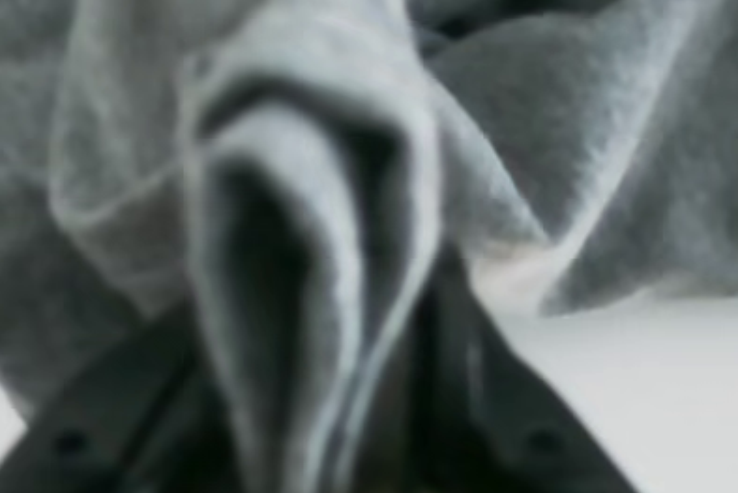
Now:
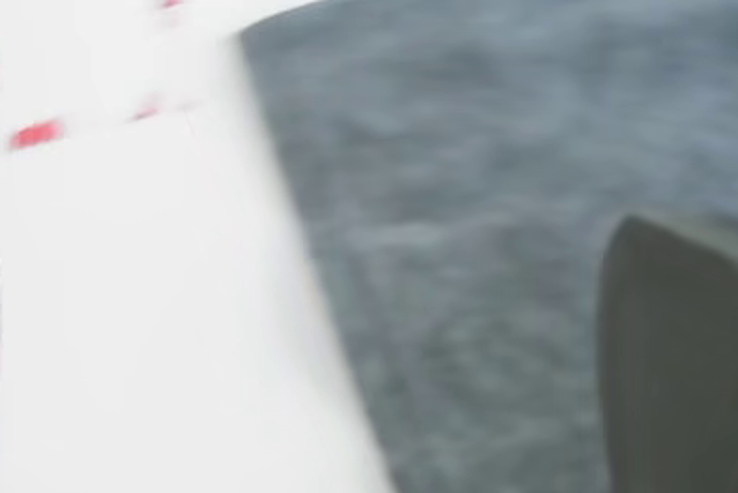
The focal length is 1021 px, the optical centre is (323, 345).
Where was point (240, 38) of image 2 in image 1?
out of view
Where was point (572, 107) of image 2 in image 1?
out of view
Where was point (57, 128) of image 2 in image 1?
out of view
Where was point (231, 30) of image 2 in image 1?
out of view
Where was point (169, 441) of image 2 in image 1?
out of view
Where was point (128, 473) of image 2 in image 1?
out of view
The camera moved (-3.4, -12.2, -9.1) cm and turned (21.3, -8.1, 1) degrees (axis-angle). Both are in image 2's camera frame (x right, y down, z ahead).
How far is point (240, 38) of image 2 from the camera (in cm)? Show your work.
Same point in image 1: out of view, so can't triangulate
Depth by eye ≈ 34.2 cm
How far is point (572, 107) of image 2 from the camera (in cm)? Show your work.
Same point in image 1: out of view, so can't triangulate
Depth by eye ≈ 31.3 cm
